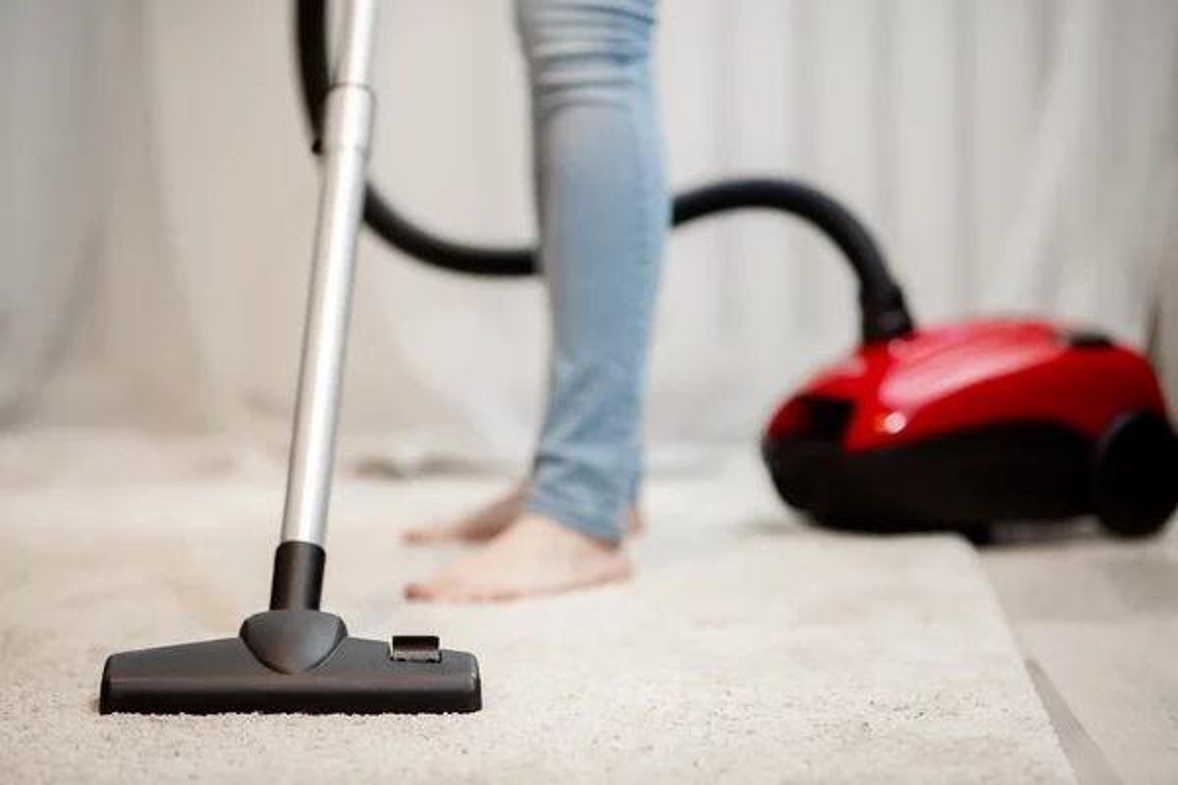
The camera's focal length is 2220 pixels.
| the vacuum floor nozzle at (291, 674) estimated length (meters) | 0.27 |
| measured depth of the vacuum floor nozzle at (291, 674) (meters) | 1.57 |
